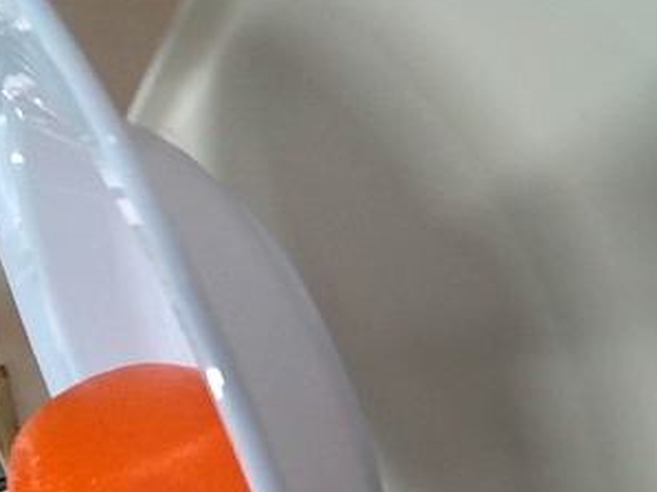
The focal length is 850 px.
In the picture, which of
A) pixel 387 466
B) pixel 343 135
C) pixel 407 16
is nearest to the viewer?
pixel 407 16

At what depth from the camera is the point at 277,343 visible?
131mm

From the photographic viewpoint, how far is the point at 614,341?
0.460 ft

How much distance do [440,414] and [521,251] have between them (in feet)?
0.17

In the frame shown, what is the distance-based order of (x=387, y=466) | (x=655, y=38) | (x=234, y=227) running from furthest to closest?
(x=387, y=466) → (x=234, y=227) → (x=655, y=38)

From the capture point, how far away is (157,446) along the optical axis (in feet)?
0.52

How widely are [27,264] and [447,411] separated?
0.13 meters

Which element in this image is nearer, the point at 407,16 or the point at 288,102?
the point at 407,16

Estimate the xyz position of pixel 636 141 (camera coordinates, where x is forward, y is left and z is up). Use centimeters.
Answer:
(12.7, -4.7, 1.6)

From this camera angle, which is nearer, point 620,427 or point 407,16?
point 620,427

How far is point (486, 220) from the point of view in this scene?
0.16 m

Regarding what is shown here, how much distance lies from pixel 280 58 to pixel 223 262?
0.09 meters

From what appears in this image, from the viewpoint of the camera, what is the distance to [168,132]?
288mm

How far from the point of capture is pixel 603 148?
0.13 m

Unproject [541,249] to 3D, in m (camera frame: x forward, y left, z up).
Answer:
(0.150, -0.038, -0.001)

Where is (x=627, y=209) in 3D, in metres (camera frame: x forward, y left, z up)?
(0.132, -0.047, 0.006)

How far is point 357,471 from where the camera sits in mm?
137

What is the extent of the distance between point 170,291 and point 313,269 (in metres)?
0.12

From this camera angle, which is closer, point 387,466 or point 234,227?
point 234,227

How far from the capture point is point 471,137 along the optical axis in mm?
159

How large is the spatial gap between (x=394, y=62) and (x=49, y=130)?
89mm

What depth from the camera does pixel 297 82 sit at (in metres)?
0.21

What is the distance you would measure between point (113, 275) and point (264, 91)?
0.207 feet
